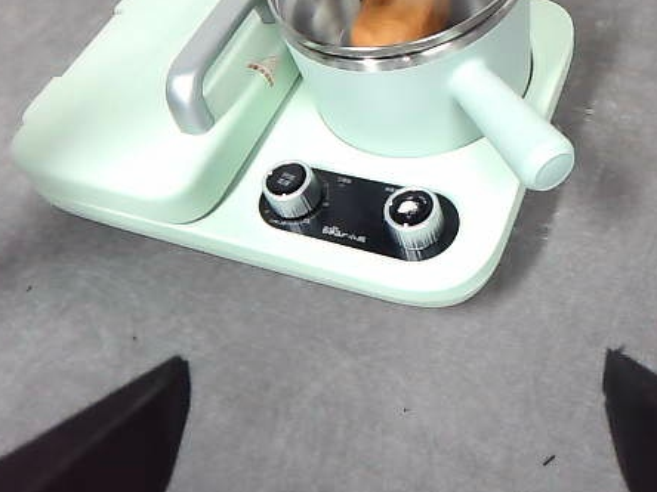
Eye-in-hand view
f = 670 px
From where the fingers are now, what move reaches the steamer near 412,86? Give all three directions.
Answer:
right: 0.4 inches; up: 0.2 inches; forward: 10.8 inches
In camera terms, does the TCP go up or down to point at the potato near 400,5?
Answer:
up
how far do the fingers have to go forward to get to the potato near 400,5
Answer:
12.0 inches
